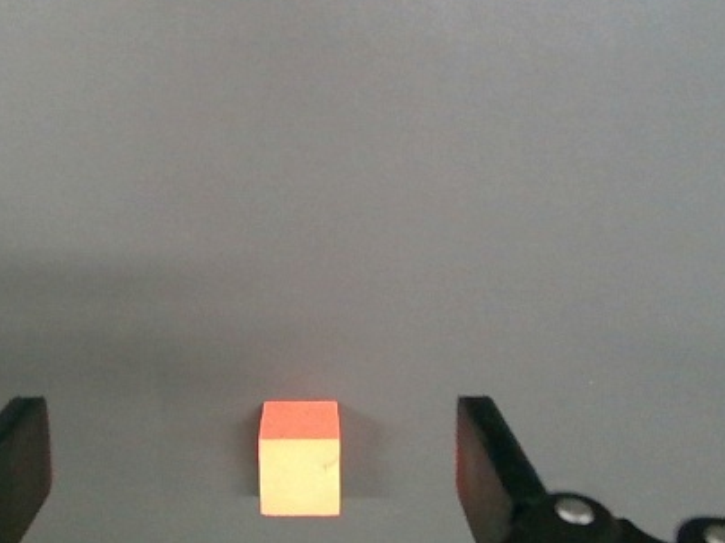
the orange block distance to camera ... 528 mm
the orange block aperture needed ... 60 mm
